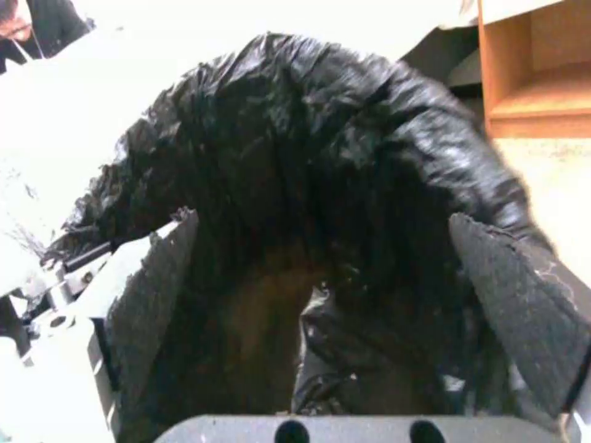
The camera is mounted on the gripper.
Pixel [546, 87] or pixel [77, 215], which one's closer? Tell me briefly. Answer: Should be pixel [77, 215].
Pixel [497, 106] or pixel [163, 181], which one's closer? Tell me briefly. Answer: Should be pixel [163, 181].
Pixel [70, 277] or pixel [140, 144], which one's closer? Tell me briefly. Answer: Should be pixel [70, 277].
